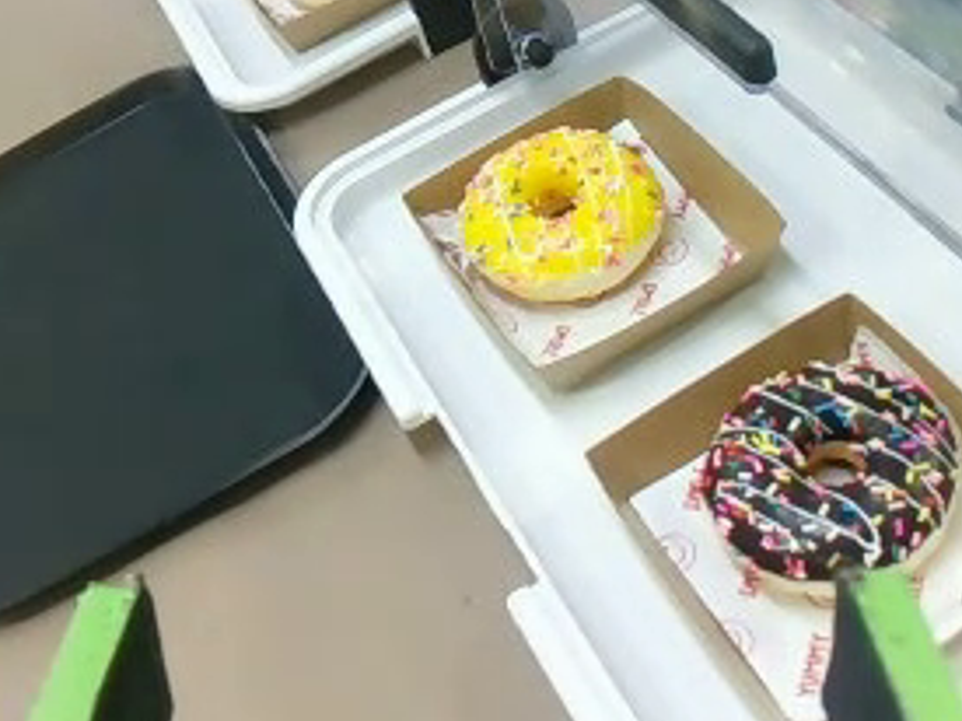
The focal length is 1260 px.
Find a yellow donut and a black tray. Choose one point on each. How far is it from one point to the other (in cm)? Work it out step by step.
Yellow donut: pixel (564, 208), depth: about 58.5 cm
Black tray: pixel (106, 337), depth: about 65.3 cm
Gap across the image: about 24.5 cm
Depth gap = 65.3 - 58.5 = 6.8 cm
Distance = sqrt(gap across the image^2 + depth gap^2) = sqrt(24.5^2 + 6.8^2) = 25.4 cm
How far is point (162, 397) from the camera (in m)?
0.61
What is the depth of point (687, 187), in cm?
58.5
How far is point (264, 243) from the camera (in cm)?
66.6
